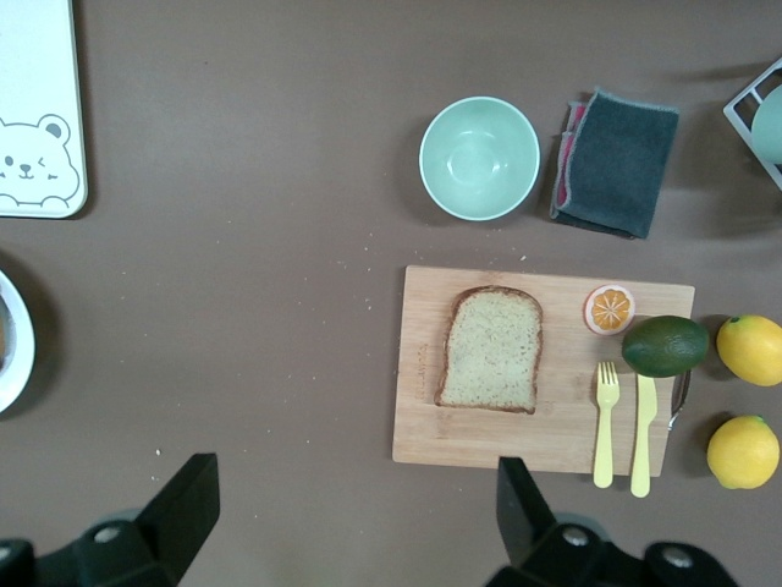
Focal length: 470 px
> If a gripper carried one of them right in front of its camera, which would leave more of the scene visible, the pale green bowl located at (479,159) or the orange slice located at (609,308)?
The orange slice.
> Would you advise leaving a smaller empty area for the orange slice located at (609,308) than for the bread slice located at (495,327) on a desk?
Yes.
